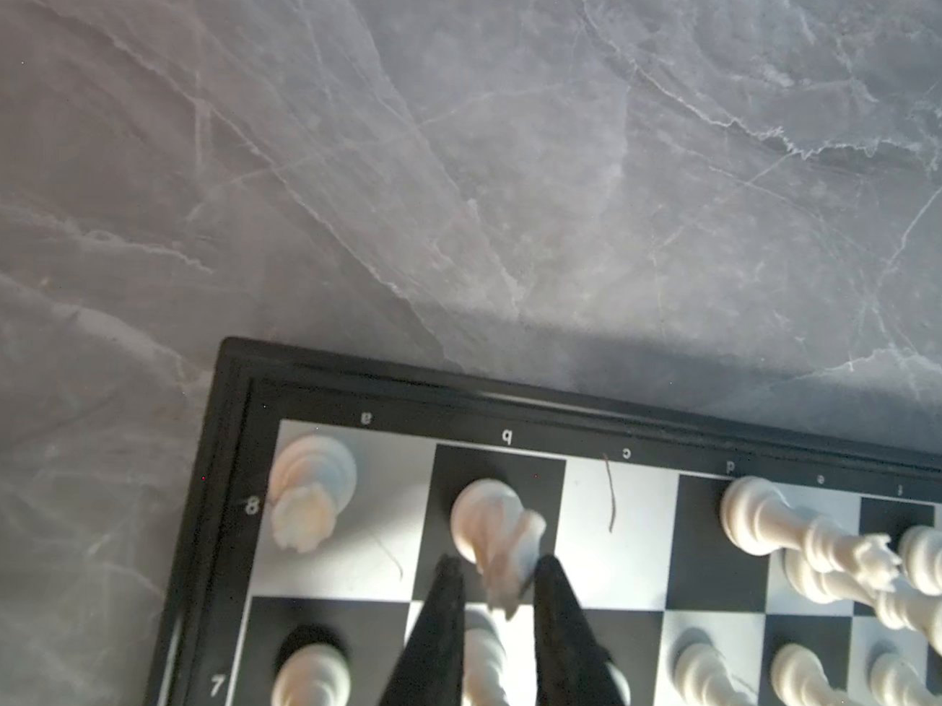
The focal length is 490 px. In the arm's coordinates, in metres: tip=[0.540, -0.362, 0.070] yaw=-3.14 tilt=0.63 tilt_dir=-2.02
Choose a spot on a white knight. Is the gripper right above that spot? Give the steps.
White knight: pixel (495, 528)
Going straight down, the gripper lands at: (496, 589)
Gap right in the image ~ 0.002 m
Gap up in the image ~ 0.008 m
Image right, in the arm's axes = (cos(yaw), sin(yaw)) = (cos(-3.14), sin(-3.14)) = (-1.000, -0.002)
Image up, in the arm's axes = (-sin(yaw), cos(yaw)) = (0.002, -1.000)
Move = gap right * image right + gap up * image up = 0.002 * (-1.000, -0.002) + 0.008 * (0.002, -1.000) = (-0.002, -0.008) m
New position = tip + move = (0.540, -0.362) + (-0.002, -0.008) = (0.538, -0.370) m
Length of the move = sqrt((-0.002)**2 + (-0.008)**2) = 0.008 m
Lined up (within 0.02 m)? 0.008 < 0.02, so yes
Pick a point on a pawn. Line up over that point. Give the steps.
Pawn: pixel (484, 671)
Going straight down, the gripper lands at: (496, 589)
Gap right in the image ~ 0.002 m
Gap up in the image ~ -0.024 m
Image right, in the arm's axes = (cos(yaw), sin(yaw)) = (cos(-3.14), sin(-3.14)) = (-1.000, -0.002)
Image up, in the arm's axes = (-sin(yaw), cos(yaw)) = (0.002, -1.000)
Move = gap right * image right + gap up * image up = 0.002 * (-1.000, -0.002) + (-0.024) * (0.002, -1.000) = (-0.002, 0.024) m
New position = tip + move = (0.540, -0.362) + (-0.002, 0.024) = (0.538, -0.338) m
Length of the move = sqrt((-0.002)**2 + 0.024**2) = 0.024 m
Lined up already (within 0.02 m)? 0.024 >= 0.02, so no
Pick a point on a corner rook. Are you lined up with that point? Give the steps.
Corner rook: pixel (310, 491)
Going straight down, the gripper lands at: (496, 589)
Gap right in the image ~ -0.035 m
Gap up in the image ~ 0.020 m
Image right, in the arm's axes = (cos(yaw), sin(yaw)) = (cos(-3.14), sin(-3.14)) = (-1.000, -0.002)
Image up, in the arm's axes = (-sin(yaw), cos(yaw)) = (0.002, -1.000)
Move = gap right * image right + gap up * image up = -0.035 * (-1.000, -0.002) + 0.020 * (0.002, -1.000) = (0.035, -0.020) m
New position = tip + move = (0.540, -0.362) + (0.035, -0.020) = (0.575, -0.382) m
Length of the move = sqrt(0.035**2 + (-0.020)**2) = 0.040 m
Lined up (within 0.02 m)? 0.040 >= 0.02, so no
